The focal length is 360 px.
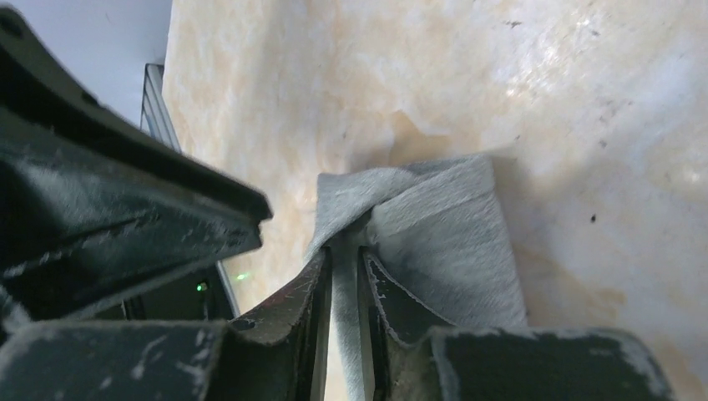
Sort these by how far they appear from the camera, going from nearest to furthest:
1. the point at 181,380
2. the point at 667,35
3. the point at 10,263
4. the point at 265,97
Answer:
the point at 181,380 → the point at 667,35 → the point at 10,263 → the point at 265,97

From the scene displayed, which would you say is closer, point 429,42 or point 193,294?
point 429,42

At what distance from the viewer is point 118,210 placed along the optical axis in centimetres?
11.7

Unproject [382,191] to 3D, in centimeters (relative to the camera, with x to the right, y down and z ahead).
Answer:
(1.0, -0.4, 12.6)

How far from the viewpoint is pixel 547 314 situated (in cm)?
11.2

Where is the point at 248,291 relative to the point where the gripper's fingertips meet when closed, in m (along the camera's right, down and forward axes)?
(-0.084, 0.053, 0.152)

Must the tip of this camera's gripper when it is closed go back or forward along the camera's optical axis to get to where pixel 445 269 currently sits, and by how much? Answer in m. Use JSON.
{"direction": "back", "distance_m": 0.031}

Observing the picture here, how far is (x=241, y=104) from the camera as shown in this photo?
263 mm

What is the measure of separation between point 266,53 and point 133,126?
0.362 feet

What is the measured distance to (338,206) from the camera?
0.434 feet

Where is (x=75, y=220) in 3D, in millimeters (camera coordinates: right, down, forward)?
(-91, 6, 116)

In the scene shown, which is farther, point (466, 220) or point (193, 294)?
point (193, 294)

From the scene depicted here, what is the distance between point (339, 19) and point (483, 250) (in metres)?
0.12

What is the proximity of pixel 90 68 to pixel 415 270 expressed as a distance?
49.9 centimetres

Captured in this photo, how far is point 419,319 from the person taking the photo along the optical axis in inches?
3.03

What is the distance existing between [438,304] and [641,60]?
86mm

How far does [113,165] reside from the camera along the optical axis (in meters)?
0.12

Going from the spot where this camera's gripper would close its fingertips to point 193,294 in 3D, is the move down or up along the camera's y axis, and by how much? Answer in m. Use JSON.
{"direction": "down", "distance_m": 0.064}

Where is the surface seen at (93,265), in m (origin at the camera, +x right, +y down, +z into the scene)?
(-0.091, 0.022, 0.125)

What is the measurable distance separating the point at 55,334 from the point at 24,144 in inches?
3.96

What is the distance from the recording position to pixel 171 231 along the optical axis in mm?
124

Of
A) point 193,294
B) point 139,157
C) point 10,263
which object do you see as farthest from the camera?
point 193,294

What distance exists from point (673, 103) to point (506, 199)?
0.05 metres

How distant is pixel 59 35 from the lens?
0.39m

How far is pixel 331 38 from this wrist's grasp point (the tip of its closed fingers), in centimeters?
10.4

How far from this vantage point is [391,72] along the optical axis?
14.9cm
